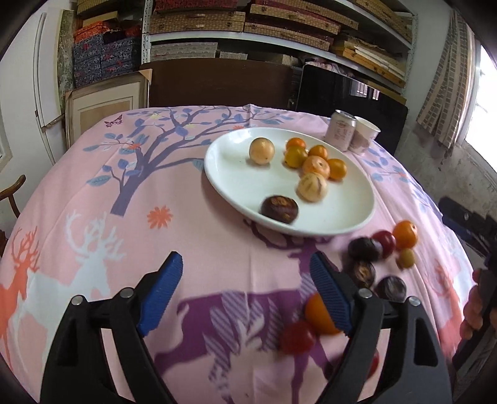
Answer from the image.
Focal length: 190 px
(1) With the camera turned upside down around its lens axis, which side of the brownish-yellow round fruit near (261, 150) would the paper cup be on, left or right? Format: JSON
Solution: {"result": "left"}
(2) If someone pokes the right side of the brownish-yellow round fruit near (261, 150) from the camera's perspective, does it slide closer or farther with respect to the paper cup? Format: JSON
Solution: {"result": "farther"}
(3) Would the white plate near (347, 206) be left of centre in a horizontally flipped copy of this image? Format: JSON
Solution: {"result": "yes"}
